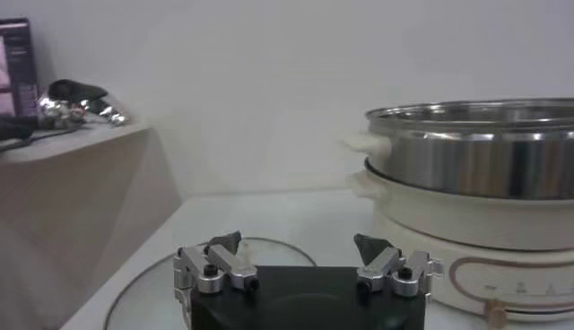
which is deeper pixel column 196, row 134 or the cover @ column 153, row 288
pixel column 196, row 134
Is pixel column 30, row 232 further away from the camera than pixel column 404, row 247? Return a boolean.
true
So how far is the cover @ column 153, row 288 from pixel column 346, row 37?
0.627 m
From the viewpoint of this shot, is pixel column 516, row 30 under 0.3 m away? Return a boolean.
false
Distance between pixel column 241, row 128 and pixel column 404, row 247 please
0.489 m
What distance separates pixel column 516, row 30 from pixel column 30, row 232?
1.342 m
